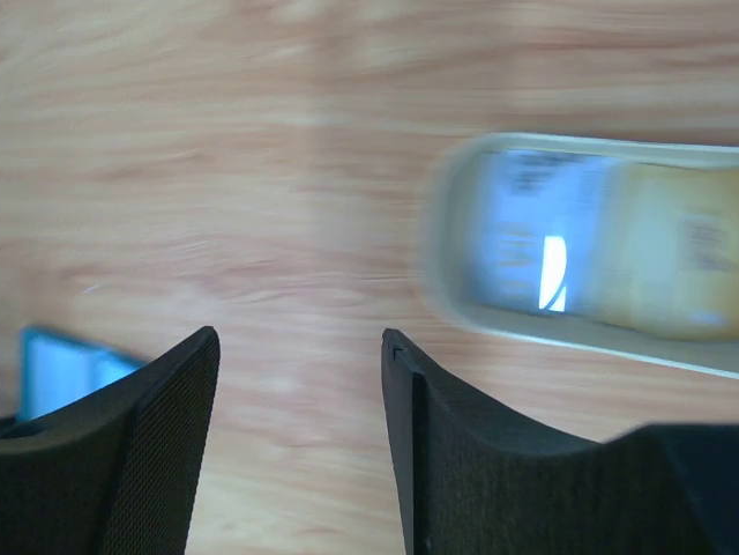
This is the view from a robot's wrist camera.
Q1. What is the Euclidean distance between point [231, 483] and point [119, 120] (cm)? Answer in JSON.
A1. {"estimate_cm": 28.6}

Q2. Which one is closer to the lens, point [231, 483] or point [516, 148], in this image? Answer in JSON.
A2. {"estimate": "point [516, 148]"}

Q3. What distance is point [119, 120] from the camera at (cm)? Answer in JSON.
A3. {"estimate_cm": 34.6}

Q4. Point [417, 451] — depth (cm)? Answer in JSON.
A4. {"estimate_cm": 9.9}

